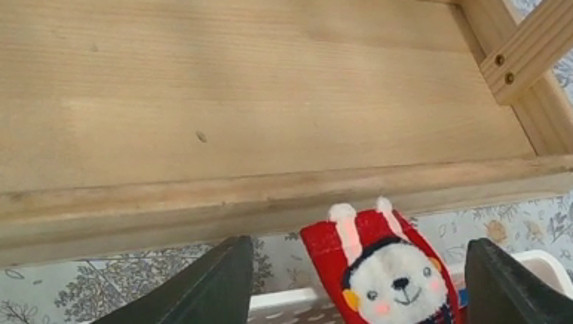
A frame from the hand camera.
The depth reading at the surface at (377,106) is 503 mm.
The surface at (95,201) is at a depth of 313 mm.
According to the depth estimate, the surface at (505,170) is 453 mm from the camera.
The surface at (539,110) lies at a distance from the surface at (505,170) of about 125 mm.
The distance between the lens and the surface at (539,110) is 547 mm.
